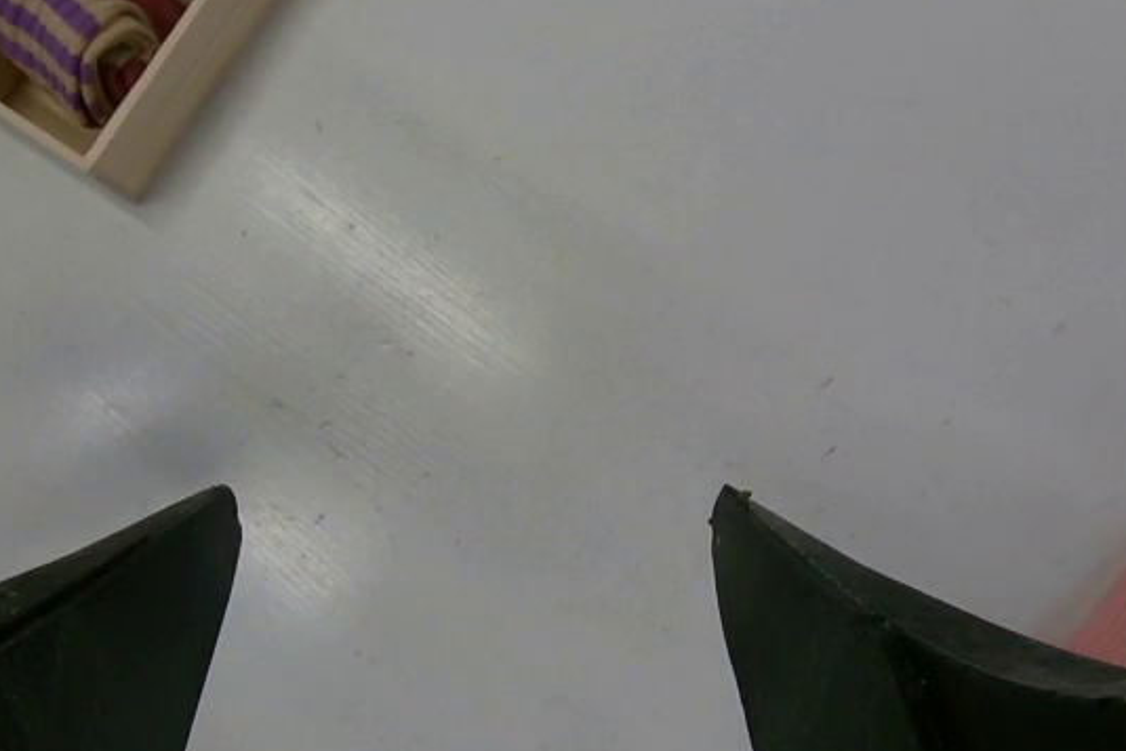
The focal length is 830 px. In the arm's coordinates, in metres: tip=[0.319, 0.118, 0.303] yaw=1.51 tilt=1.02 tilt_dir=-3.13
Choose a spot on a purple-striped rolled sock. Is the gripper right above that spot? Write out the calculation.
Purple-striped rolled sock: at (64, 24)
Going straight down, the gripper lands at: (562, 522)
Gap right in the image ≈ -0.259 m
Gap up in the image ≈ 0.263 m
Image right, in the arm's axes = (cos(yaw), sin(yaw)) = (cos(1.51), sin(1.51)) = (0.061, 0.998)
Image up, in the arm's axes = (-sin(yaw), cos(yaw)) = (-0.998, 0.061)
Move = gap right * image right + gap up * image up = -0.259 * (0.061, 0.998) + 0.263 * (-0.998, 0.061) = (-0.278, -0.242) m
New position = tip + move = (0.319, 0.118) + (-0.278, -0.242) = (0.041, -0.124) m
Distance to move = sqrt((-0.278)^2 + (-0.242)^2) = 0.369 m
Lined up (within 0.02 m)? 0.369 >= 0.02, so no
